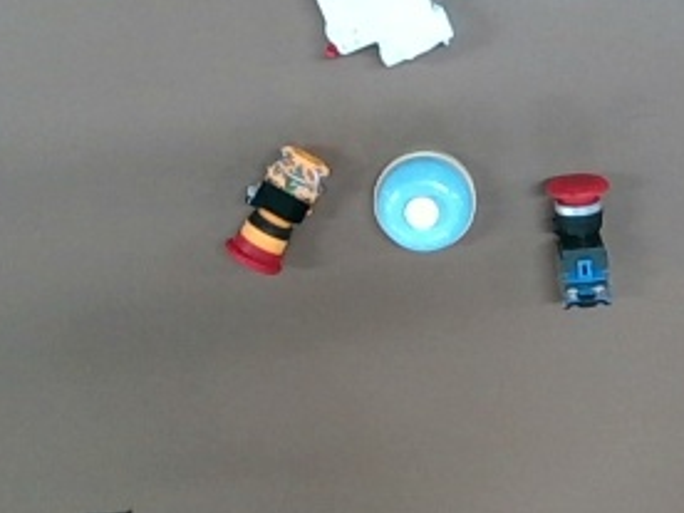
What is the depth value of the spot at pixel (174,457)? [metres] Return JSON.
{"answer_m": 0.684}
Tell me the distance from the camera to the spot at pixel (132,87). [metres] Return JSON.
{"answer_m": 0.619}
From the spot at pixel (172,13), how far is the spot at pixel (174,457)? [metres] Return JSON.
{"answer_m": 0.297}
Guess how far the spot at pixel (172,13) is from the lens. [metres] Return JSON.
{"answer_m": 0.604}
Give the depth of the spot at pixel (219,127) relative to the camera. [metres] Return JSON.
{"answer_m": 0.619}
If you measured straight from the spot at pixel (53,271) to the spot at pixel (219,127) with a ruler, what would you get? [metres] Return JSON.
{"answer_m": 0.148}
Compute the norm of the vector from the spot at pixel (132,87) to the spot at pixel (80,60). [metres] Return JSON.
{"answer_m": 0.036}
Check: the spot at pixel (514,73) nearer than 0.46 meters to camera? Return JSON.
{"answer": false}
